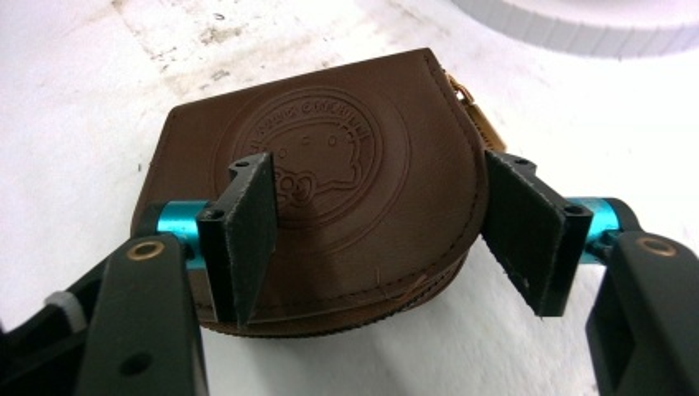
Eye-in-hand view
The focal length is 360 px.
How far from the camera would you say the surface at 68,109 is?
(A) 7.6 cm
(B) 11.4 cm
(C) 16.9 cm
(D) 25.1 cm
(C) 16.9 cm
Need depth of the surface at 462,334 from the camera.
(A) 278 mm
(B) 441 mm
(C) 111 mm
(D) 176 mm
(C) 111 mm
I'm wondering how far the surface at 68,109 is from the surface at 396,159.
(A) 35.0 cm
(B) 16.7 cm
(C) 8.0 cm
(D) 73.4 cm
(B) 16.7 cm
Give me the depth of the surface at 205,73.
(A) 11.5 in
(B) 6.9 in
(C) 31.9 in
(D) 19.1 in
(B) 6.9 in
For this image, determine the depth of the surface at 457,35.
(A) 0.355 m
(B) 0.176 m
(B) 0.176 m
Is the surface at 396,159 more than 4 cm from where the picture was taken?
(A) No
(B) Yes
(B) Yes
